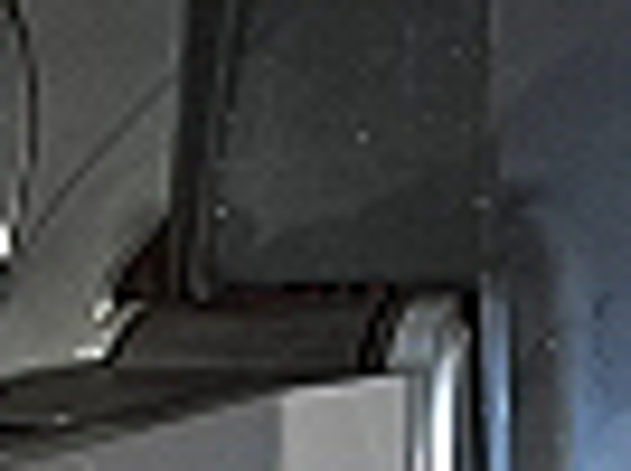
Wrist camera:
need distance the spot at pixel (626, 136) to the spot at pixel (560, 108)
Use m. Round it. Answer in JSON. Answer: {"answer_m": 0.04}
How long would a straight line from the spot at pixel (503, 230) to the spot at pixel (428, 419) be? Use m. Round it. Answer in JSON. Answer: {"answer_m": 0.13}
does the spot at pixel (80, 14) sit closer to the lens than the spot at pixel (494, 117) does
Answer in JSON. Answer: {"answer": false}
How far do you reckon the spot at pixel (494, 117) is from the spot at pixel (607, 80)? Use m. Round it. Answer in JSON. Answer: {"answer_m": 0.06}
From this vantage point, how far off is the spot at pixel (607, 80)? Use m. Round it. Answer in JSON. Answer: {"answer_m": 0.41}
